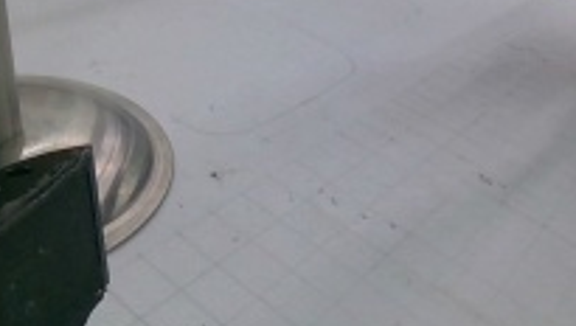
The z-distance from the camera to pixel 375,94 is 0.39m.
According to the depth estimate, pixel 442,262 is 0.28m from the camera.
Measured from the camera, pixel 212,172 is 0.31m away.
